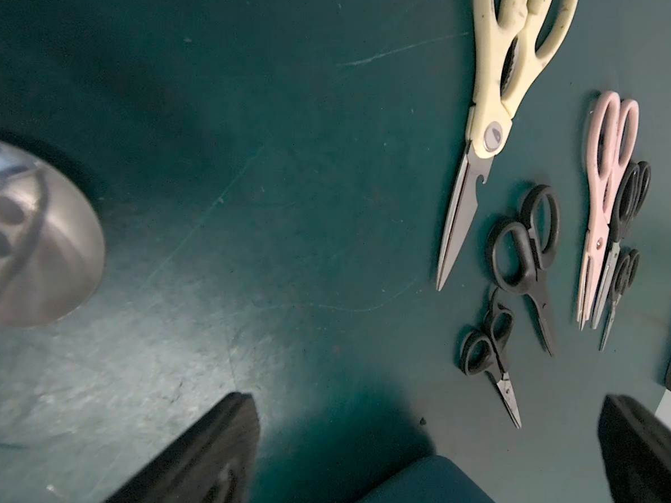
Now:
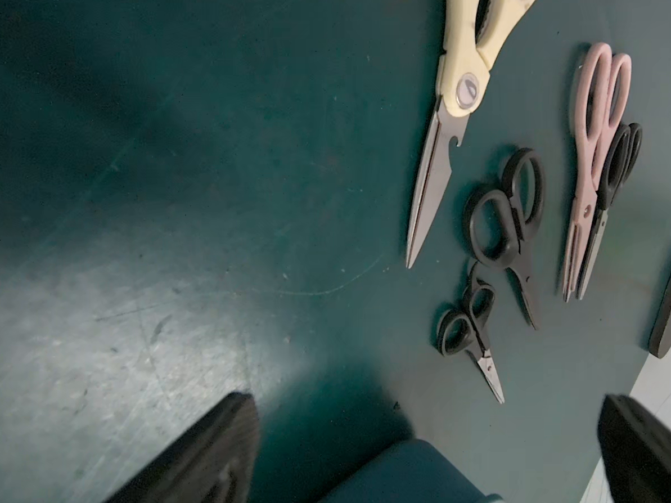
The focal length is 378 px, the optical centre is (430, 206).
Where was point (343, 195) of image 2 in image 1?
[387, 225]
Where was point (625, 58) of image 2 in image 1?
[632, 103]
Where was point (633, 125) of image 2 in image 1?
[642, 163]
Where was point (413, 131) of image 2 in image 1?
[446, 171]
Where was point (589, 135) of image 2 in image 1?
[600, 173]
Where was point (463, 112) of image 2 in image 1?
[488, 154]
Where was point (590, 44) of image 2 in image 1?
[600, 92]
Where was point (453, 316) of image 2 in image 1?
[475, 337]
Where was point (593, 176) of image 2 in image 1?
[604, 211]
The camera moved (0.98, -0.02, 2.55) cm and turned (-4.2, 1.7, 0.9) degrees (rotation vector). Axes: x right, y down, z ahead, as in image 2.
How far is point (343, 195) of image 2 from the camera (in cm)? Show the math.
Same point in image 1: (387, 225)
Lens distortion: small
Without the rotation = (387, 225) rotated by (4.2, -1.7, -0.9) degrees = (376, 198)
Disparity in x = 376 - 343 = 33 px
Pixels from centre = 376 - 430 = -54 px
Depth = (focal length * move right - pixels from centre * move ahead) / disparity = (378 * 0.98 - (-54) * 2.55) / 33 = (370.44 - (-137.7)) / 33 = 508.14 / 33 = 15.4 cm
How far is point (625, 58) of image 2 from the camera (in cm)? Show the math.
Same point in image 1: (632, 103)
Lens distortion: small, but non-square pixels can throw off triangulation
Estimated depth ~ 28.4 cm
